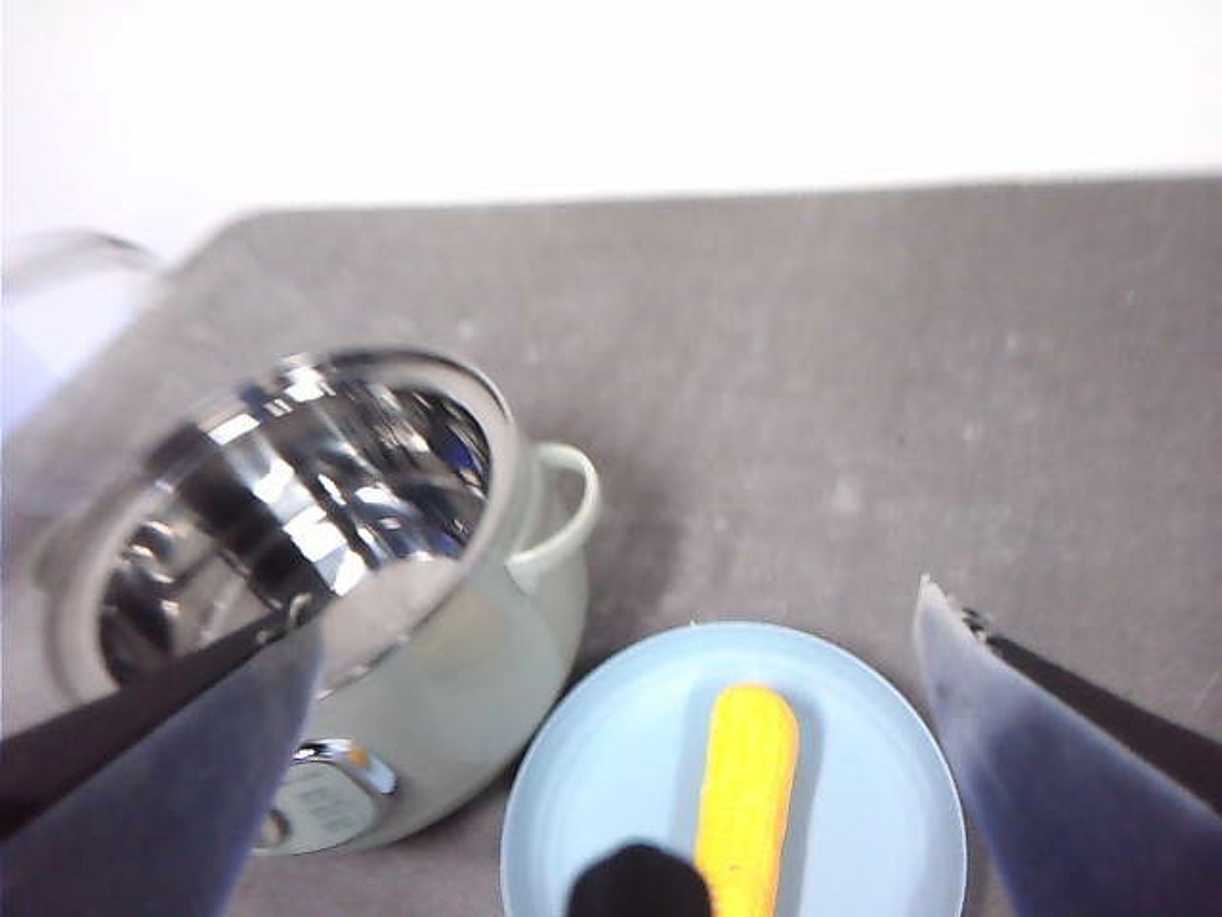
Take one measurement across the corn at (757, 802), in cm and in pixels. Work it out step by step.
Real size ~ 3.7 cm
Edges: (702, 795), (789, 807)
Apparent size = sqrt((789 - 702)**2 + (807 - 795)**2) = 88 px
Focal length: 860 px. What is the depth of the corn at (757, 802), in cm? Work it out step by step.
Depth = focal length * real size / apparent size = 860 * 3.7 / 88 = 36.2 cm
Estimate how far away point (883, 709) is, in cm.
39.9
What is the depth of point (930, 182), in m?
0.710
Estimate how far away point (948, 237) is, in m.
0.658
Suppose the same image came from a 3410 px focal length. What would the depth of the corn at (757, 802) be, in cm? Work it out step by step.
Depth = focal length * real size / apparent size = 3410 * 3.7 / 88 = 143.4 cm
